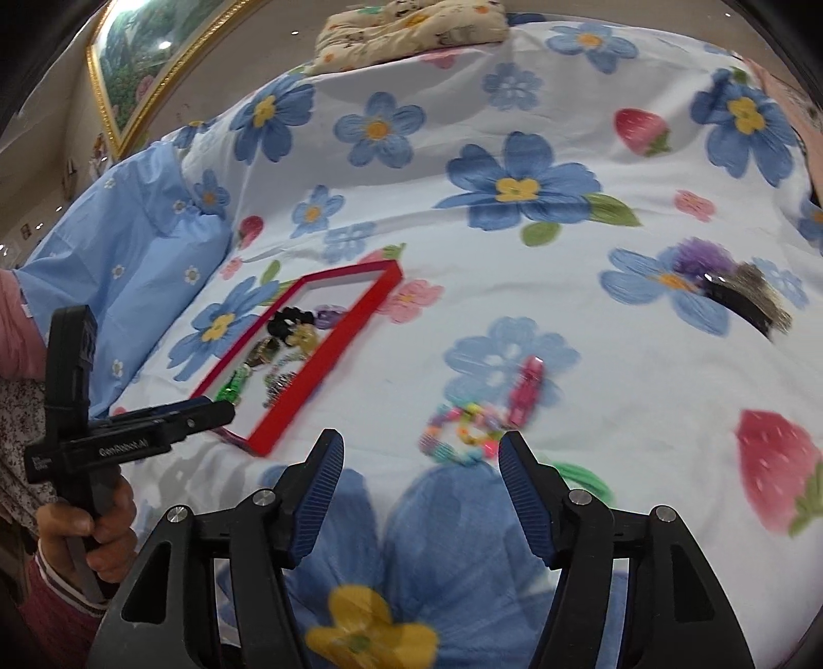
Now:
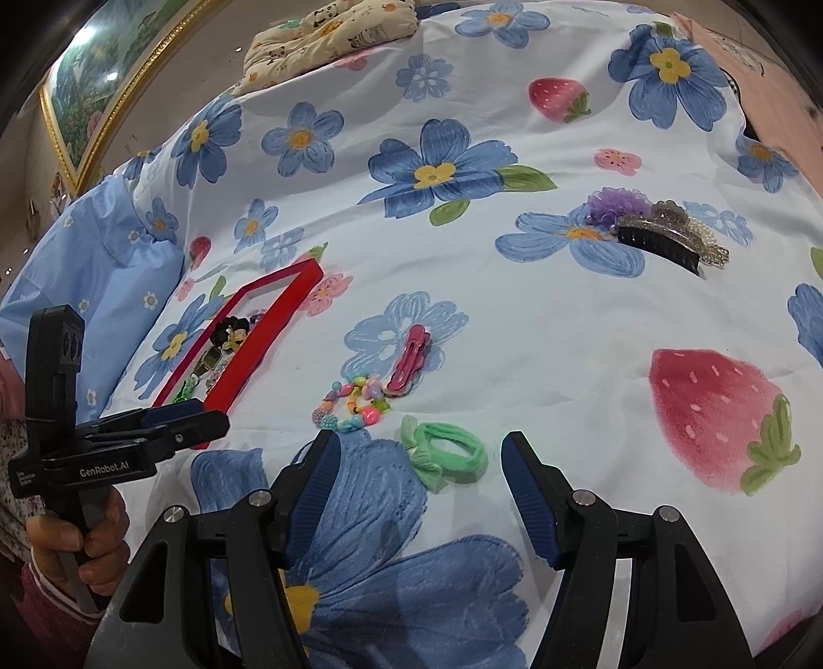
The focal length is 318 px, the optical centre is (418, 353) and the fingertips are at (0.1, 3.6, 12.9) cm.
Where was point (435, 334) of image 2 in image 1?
[548, 367]
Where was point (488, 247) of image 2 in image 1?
[589, 281]
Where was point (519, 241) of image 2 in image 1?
[622, 281]
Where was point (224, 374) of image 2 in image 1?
[295, 375]
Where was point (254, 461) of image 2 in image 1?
[354, 488]
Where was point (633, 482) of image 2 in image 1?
[718, 528]
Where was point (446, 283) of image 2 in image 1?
[551, 313]
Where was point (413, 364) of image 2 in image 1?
[530, 397]
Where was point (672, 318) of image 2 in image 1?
[752, 381]
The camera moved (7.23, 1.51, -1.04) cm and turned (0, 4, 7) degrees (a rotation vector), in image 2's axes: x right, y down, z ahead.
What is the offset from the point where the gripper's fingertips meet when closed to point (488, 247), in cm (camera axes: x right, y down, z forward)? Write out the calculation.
Same point in image 1: (589, 281)
Lens distortion: too large to triangulate
Estimated depth ≈ 29.5 cm
Right of the camera ≈ 6.9 cm
Down from the camera ≈ -10.4 cm
Offset = (right, down, depth) - fingertips = (6.9, -10.4, 29.5) - (0.1, 3.6, 12.9) = (6.8, -14.0, 16.6) cm
Would closing now pinch that exact spot? no
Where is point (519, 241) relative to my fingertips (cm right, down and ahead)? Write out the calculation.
Same point in image 1: (622, 281)
Lens distortion: too large to triangulate
Estimated depth ≈ 27.9 cm
Right of the camera ≈ 9.7 cm
Down from the camera ≈ -10.7 cm
Offset = (right, down, depth) - fingertips = (9.7, -10.7, 27.9) - (0.1, 3.6, 12.9) = (9.6, -14.3, 15.0) cm
Would closing now pinch that exact spot? no
